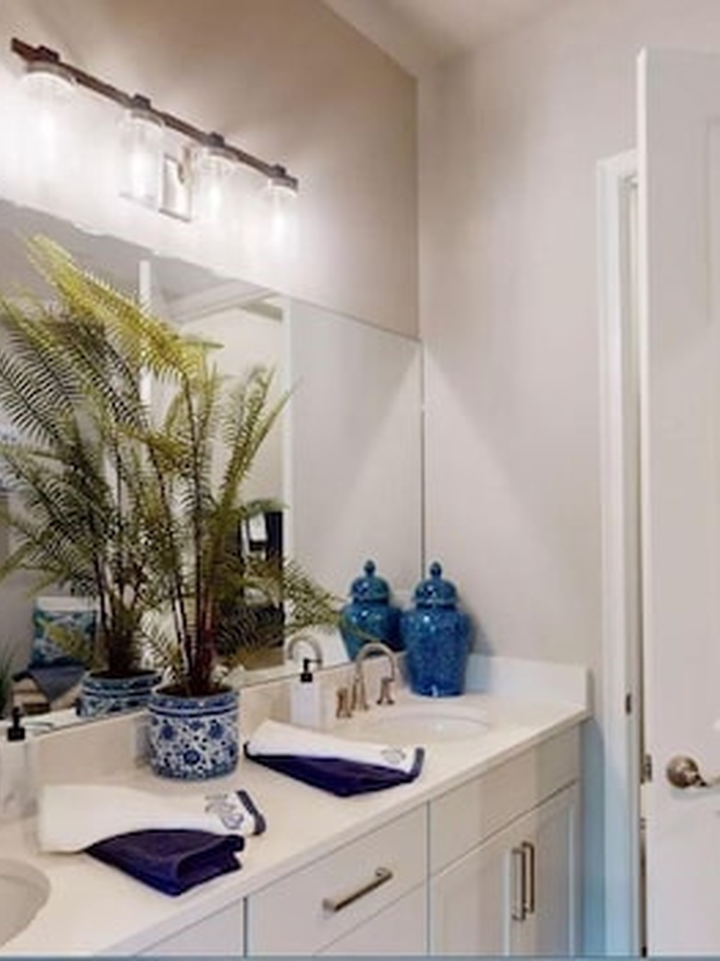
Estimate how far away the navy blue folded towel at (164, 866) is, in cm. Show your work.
Edge pixels: (84, 850), (243, 850)
Physical size ≈ 21.5 cm
Size in pixels = 243 − 84 = 159 px
Focal length ≈ 770 px
Depth = focal length × physical size / size in pixels = 770 × 21.5 / 159 = 104.1 cm
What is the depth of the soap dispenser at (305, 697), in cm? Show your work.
Edge pixels: (305, 656), (307, 728)
Physical size ≈ 16.9 cm
Size in pixels = √((307 − 305)² + (728 − 656)²) = 72 px
Depth = focal length × physical size / size in pixels = 770 × 16.9 / 72 = 180.7 cm
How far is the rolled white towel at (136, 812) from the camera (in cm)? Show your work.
Edge pixels: (36, 823), (266, 823)
Physical size ≈ 34.1 cm
Size in pixels = 266 − 36 = 230 px
Depth = focal length × physical size / size in pixels = 770 × 34.1 / 230 = 114.2 cm
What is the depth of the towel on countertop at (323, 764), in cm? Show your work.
Edge pixels: (243, 746), (419, 775)
Physical size ≈ 34.2 cm
Size in pixels = √((419 − 243)² + (775 − 746)²) = 178 px
Depth = focal length × physical size / size in pixels = 770 × 34.2 / 178 = 147.9 cm
